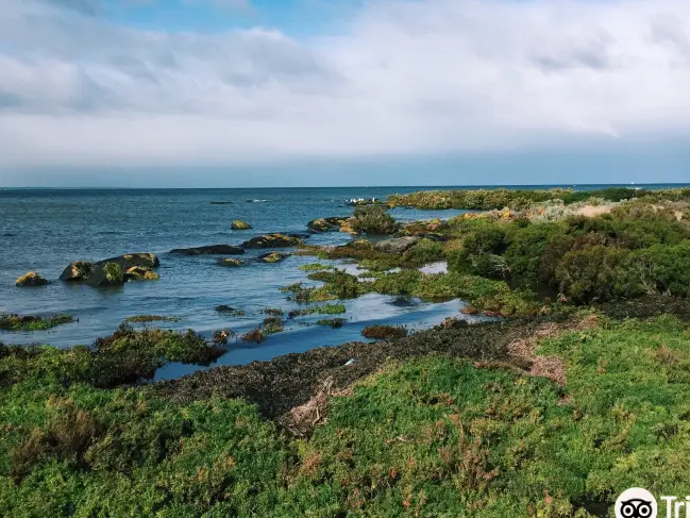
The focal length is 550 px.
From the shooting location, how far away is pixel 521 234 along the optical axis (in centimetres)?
3082

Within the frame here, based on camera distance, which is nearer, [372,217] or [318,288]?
[318,288]

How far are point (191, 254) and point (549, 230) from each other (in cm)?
2832

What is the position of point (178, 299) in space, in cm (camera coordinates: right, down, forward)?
(-828, 200, 2818)

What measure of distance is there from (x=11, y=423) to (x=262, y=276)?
2417cm

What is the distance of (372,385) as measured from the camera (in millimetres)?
12205

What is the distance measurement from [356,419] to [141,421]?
13.3ft

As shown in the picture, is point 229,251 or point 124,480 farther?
point 229,251

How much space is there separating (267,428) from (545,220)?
31.4 metres

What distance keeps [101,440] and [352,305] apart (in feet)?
52.2

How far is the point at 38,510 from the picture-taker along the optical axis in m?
8.30

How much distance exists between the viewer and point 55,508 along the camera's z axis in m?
8.39

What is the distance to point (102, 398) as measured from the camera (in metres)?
12.1

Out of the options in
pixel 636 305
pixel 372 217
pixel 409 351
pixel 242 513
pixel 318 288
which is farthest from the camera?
pixel 372 217

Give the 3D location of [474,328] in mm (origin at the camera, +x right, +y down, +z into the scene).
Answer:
(4481, 2378, 18936)

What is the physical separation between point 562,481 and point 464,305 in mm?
15972

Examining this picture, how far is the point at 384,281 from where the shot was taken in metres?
29.3

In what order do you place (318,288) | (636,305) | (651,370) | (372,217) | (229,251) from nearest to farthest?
1. (651,370)
2. (636,305)
3. (318,288)
4. (229,251)
5. (372,217)

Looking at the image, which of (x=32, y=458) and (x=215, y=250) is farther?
(x=215, y=250)

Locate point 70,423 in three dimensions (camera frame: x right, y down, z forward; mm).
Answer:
(-4884, 2936, 10303)

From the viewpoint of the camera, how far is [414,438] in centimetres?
1000

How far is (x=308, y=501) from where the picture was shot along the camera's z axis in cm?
844

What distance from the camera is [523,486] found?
27.6ft
